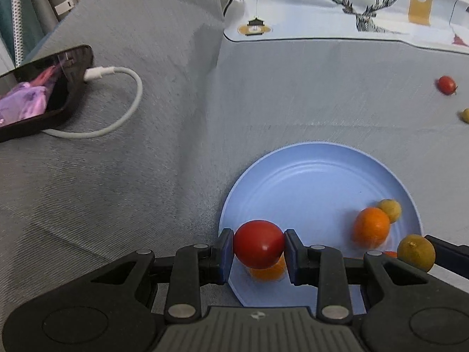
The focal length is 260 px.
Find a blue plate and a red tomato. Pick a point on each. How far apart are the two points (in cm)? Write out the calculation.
Blue plate: pixel (303, 176), depth ≈ 26.6 cm
Red tomato: pixel (259, 244), depth ≈ 13.5 cm
Gap across the image ≈ 5.6 cm
Depth gap = 26.6 - 13.5 = 13.1 cm
Total distance = √(gap across the image² + depth gap²) = √(5.6² + 13.1²) = 14.2 cm
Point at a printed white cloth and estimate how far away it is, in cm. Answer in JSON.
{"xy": [373, 4], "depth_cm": 44.3}
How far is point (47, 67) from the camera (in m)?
0.136
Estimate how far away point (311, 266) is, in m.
0.101
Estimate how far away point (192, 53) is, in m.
0.260
